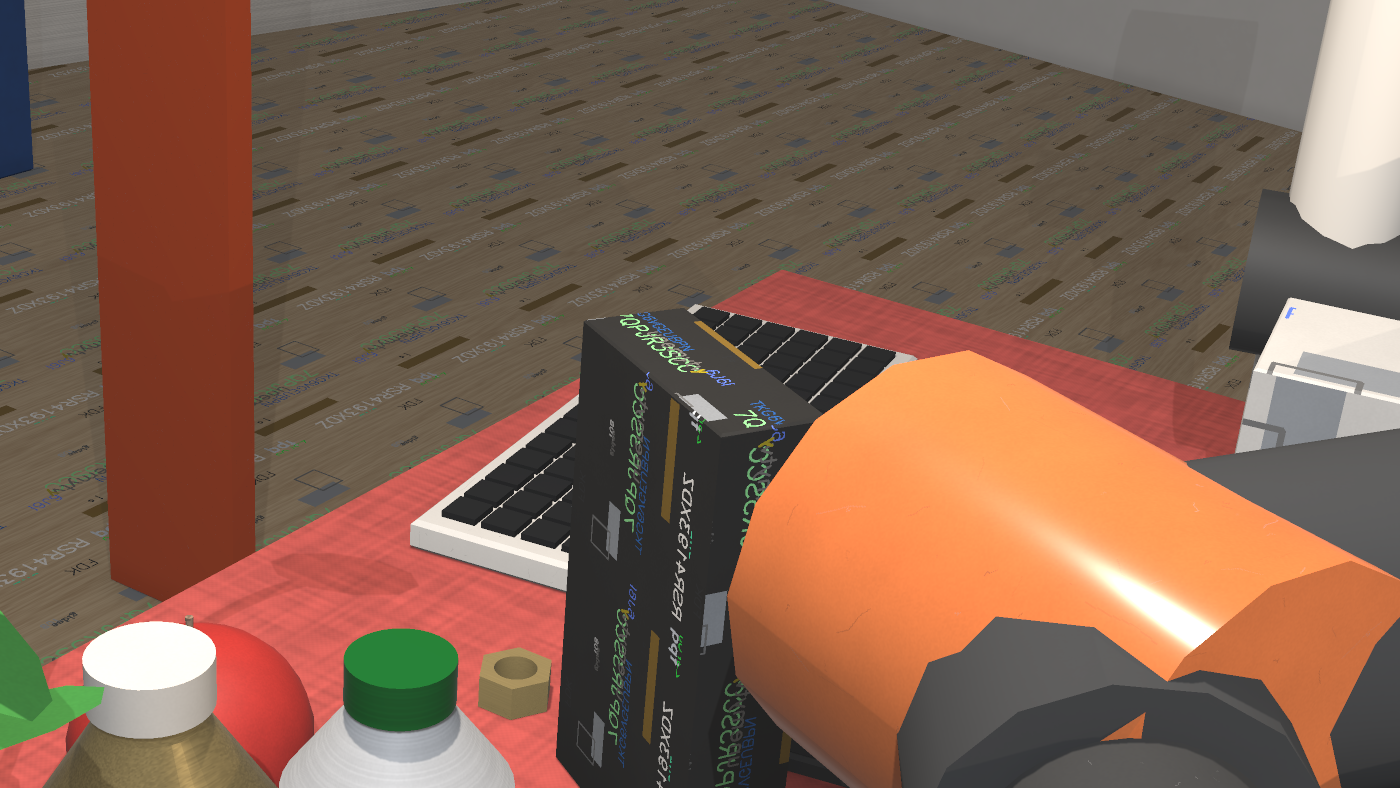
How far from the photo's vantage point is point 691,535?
60.3 cm

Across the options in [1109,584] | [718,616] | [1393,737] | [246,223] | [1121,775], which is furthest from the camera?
[246,223]

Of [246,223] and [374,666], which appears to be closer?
[374,666]

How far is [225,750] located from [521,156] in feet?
10.679

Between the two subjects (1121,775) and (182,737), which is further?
(182,737)

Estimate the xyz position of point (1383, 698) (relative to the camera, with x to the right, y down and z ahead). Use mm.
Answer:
(144, 64, 422)

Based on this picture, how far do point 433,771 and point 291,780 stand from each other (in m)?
0.041

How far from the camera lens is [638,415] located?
0.624 m

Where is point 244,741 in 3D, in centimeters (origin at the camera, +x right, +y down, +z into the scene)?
(-14.1, 10.8, 62.0)

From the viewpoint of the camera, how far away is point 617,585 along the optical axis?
65.4 cm

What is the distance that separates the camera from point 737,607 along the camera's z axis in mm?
469

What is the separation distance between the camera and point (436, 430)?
102.10 inches

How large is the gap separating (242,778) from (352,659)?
57 mm

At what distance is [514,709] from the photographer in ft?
2.421

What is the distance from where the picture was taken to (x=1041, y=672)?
38.8 cm

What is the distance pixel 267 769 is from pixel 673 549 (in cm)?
14.5

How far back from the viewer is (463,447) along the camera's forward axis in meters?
0.944
